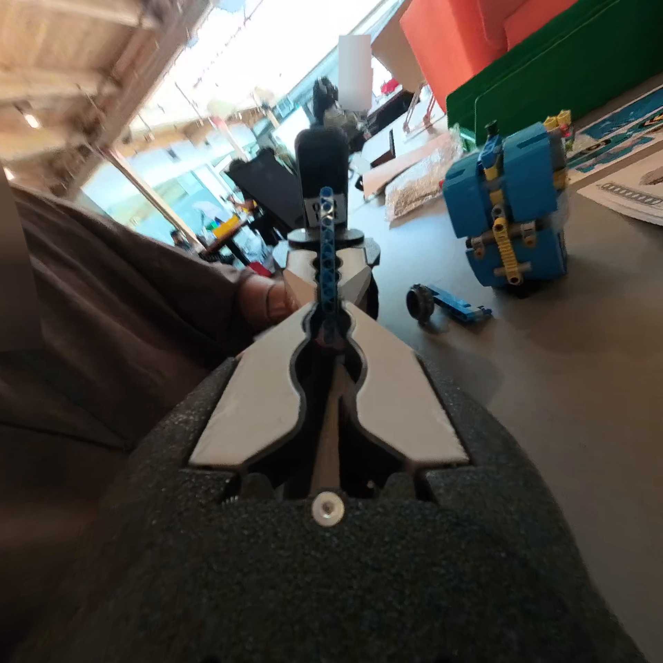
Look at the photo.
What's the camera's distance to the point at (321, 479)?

About 9.0 in.

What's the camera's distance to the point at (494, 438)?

About 2.7 in.

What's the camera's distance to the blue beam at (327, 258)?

About 5.7 in.

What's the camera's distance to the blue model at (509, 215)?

About 7.9 in.

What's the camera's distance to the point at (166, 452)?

About 2.6 in.

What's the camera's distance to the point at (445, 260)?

About 13.6 in.

